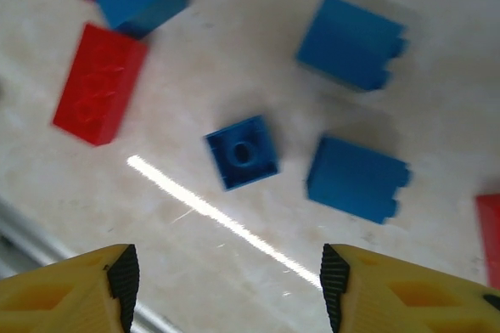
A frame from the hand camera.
Which is farther from the robot gripper's fingertips: the red lego near [108, 60], or the blue brick near [242, 147]?
=> the red lego
right or left: where does the blue lego near [351, 42] have to go to get to the red lego near [108, 60]?
=> left
in the photo, does the blue lego near [351, 42] have to go down or up to get to the blue brick near [242, 147]?
=> down
